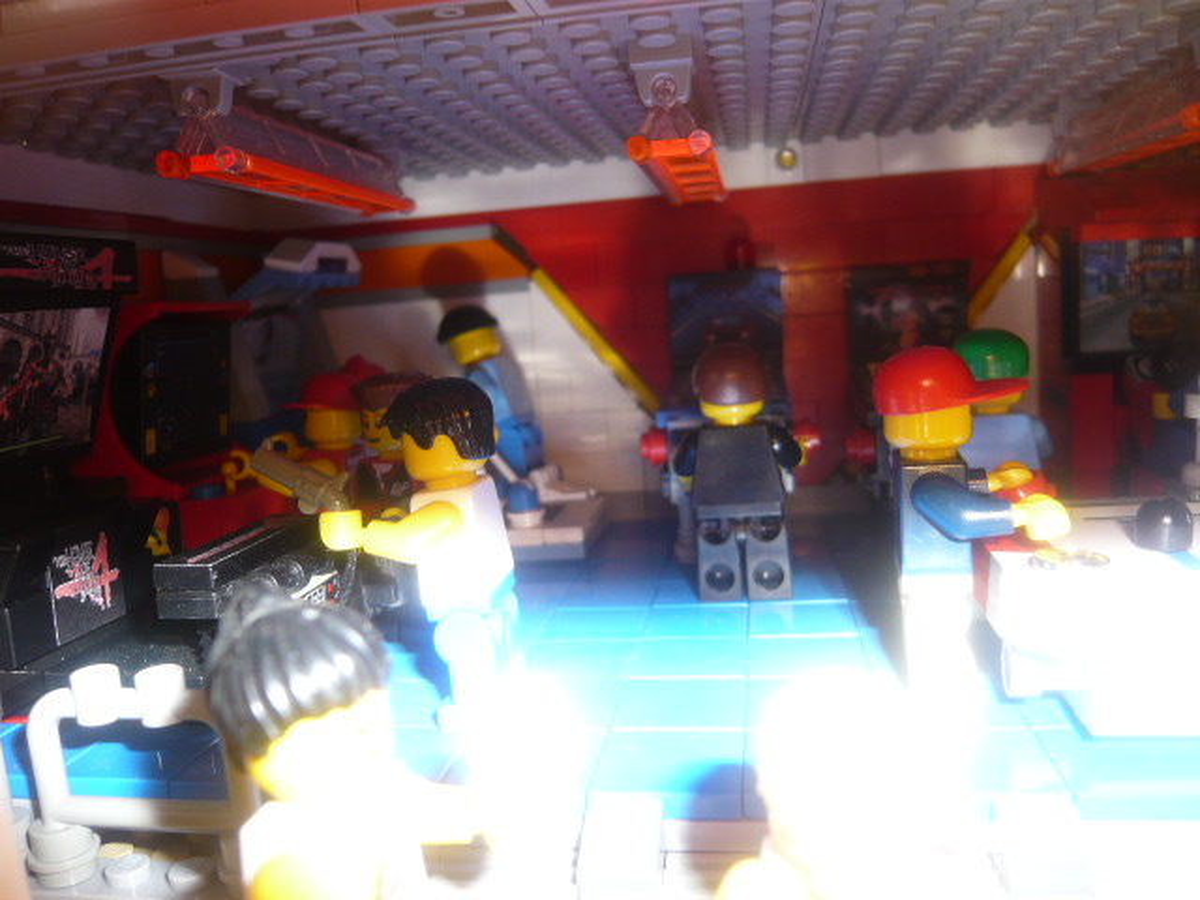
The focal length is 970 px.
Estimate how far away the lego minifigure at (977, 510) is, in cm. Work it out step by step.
Opposite edges: (913, 348), (954, 681)
Actual size ~ 4.2 cm
Size in the image = sqrt((954 - 913)**2 + (681 - 348)**2) = 336 px
Distance from the camera = focal length * actual size / size in the image = 970 * 4.2 / 336 = 12.1 cm
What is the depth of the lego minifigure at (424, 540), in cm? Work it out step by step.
Opposite edges: (415, 382), (458, 715)
Actual size ~ 4.4 cm
Size in the image = sqrt((458 - 415)**2 + (715 - 382)**2) = 336 px
Distance from the camera = focal length * actual size / size in the image = 970 * 4.4 / 336 = 12.7 cm
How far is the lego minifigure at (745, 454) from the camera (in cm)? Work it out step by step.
Opposite edges: (742, 342), (722, 600)
Actual size ~ 4.5 cm
Size in the image = sqrt((742 - 722)**2 + (600 - 342)**2) = 259 px
Distance from the camera = focal length * actual size / size in the image = 970 * 4.5 / 259 = 16.9 cm
